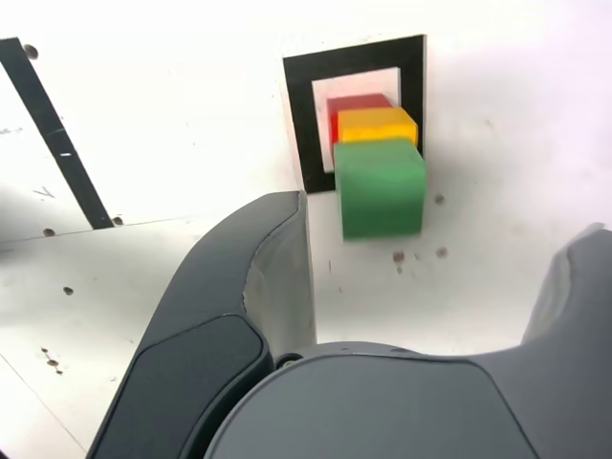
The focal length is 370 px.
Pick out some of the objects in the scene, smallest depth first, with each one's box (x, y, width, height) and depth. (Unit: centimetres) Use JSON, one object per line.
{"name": "yellow cube", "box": [338, 107, 80, 38], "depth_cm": 21.0}
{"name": "red cube", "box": [327, 94, 65, 72], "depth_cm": 25.8}

